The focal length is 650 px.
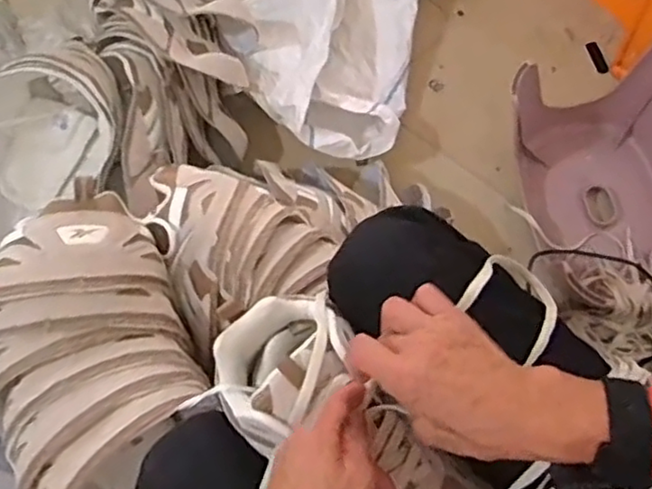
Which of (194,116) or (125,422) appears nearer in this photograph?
(125,422)

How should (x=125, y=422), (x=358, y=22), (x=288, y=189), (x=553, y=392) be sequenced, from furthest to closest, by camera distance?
(x=358, y=22) > (x=288, y=189) > (x=125, y=422) > (x=553, y=392)

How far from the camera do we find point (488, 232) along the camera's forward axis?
36.77 inches

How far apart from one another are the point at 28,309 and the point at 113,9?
462mm

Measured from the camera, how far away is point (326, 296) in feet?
1.70

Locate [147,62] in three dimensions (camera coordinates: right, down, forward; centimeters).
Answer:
(-23.5, -24.7, 87.3)

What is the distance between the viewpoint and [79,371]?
22.69 inches

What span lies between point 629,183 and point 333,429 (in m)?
0.69

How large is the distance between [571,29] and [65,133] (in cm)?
77.9

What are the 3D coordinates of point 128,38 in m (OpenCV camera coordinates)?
(-0.260, -0.279, 0.871)

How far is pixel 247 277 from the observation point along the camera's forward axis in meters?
0.63

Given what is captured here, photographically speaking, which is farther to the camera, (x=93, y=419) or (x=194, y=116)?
(x=194, y=116)

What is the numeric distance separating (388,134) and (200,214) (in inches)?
13.39

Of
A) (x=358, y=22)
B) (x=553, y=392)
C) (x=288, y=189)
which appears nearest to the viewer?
(x=553, y=392)

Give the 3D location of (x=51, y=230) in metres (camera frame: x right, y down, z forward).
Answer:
(-0.230, -0.017, 0.586)

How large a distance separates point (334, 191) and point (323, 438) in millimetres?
469

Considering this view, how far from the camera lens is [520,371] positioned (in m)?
0.40

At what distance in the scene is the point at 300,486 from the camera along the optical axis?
37.5cm

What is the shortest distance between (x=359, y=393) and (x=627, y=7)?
0.70 metres

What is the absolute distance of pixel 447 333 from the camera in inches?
16.21

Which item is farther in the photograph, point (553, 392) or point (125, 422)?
point (125, 422)

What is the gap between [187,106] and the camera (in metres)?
0.89

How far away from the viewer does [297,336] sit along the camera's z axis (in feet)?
1.74
